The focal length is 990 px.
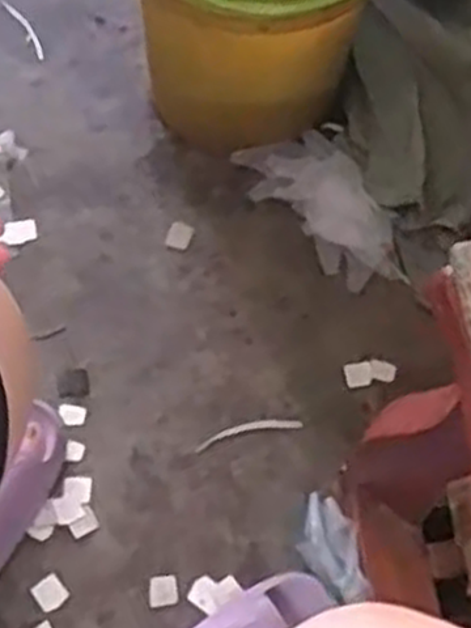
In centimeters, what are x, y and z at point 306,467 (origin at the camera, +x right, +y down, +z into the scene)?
(7.2, 15.5, 102.2)

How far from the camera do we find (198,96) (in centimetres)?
105.6

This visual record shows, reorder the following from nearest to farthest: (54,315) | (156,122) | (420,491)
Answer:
(420,491), (54,315), (156,122)

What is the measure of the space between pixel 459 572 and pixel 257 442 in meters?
0.236

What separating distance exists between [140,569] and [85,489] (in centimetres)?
9.5

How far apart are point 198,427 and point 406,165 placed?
1.241 ft

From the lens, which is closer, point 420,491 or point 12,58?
point 420,491

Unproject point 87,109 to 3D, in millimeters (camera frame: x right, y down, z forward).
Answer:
(-183, -252, 1201)

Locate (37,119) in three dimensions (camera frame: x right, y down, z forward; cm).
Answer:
(-24.1, -23.6, 118.7)

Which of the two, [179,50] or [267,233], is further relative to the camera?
[267,233]

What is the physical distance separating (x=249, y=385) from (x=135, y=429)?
129 millimetres

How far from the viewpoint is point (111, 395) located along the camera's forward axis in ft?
3.411

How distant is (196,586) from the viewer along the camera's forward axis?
37.97 inches

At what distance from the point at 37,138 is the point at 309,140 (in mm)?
327

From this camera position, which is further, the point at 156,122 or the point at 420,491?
the point at 156,122

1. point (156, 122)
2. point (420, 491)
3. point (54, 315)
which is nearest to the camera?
point (420, 491)

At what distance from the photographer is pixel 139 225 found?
113.1 cm

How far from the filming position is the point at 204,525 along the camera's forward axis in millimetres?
990

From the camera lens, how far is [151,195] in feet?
3.768

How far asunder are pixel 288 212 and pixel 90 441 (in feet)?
1.151

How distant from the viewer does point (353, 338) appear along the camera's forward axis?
1.092 meters

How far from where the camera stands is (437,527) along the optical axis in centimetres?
91.8

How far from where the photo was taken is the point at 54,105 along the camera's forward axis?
1.204m
